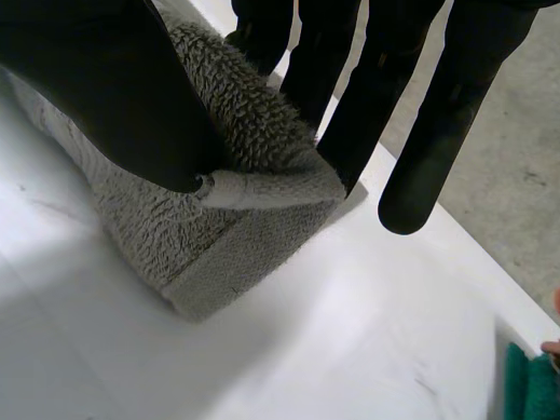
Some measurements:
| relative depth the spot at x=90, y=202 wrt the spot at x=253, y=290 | -0.035 metres |
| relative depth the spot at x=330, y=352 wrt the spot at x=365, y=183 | -0.209 metres |
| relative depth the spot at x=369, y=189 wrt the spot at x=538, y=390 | 0.128 metres |
